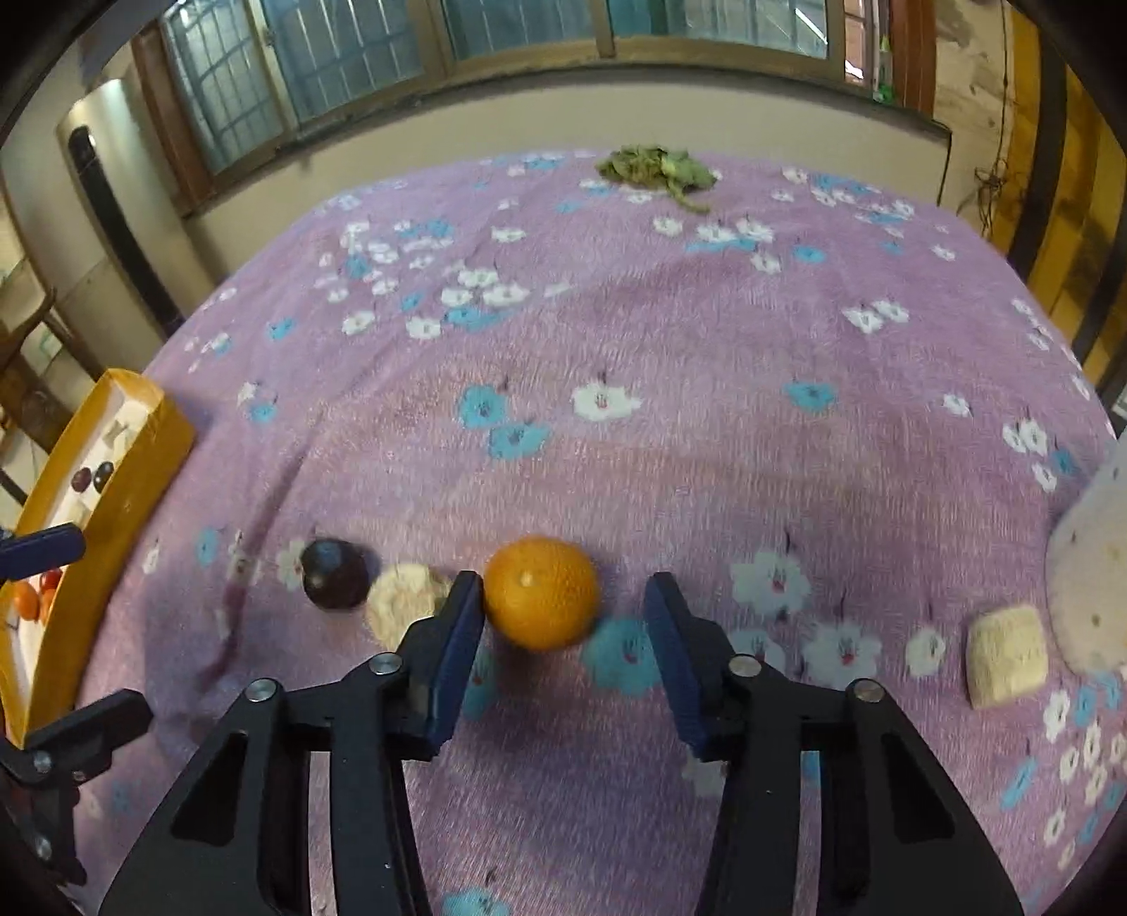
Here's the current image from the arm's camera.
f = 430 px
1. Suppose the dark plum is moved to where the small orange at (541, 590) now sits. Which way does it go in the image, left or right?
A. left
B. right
B. right
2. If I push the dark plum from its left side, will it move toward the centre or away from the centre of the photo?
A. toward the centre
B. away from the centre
A. toward the centre
